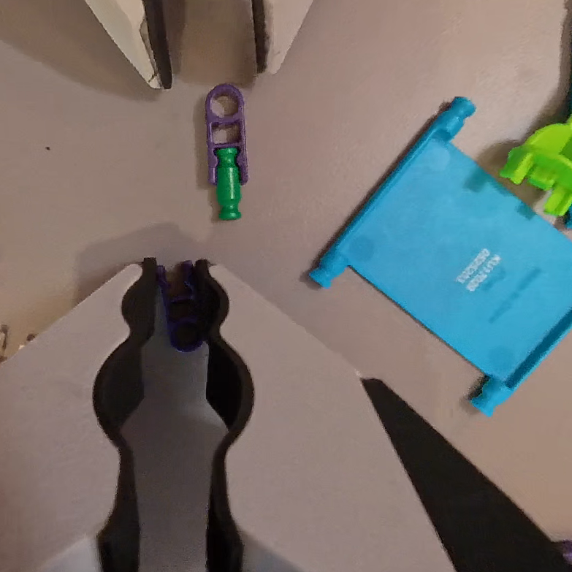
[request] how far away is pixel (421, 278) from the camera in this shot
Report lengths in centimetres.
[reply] Somewhere near 16.0 cm.
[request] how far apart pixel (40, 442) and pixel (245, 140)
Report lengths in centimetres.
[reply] About 9.7 cm.
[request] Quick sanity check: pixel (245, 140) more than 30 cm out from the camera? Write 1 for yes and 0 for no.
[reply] 0
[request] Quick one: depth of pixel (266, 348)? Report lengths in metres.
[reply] Pixel (266, 348) sits about 0.102 m away.
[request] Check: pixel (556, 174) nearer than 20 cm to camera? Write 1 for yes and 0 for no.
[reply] 1
